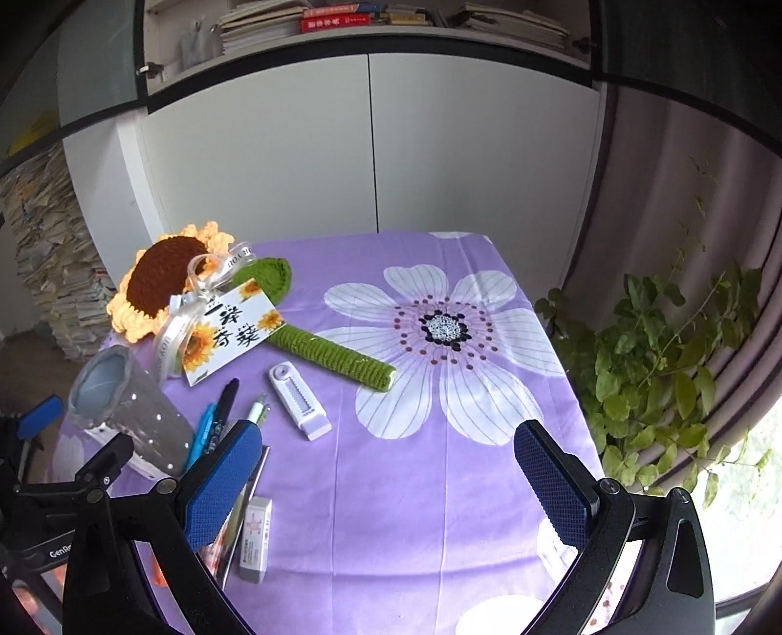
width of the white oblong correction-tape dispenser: 2.5 centimeters
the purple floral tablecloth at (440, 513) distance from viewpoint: 17.2 centimeters
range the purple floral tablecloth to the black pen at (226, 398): 19.5 centimeters
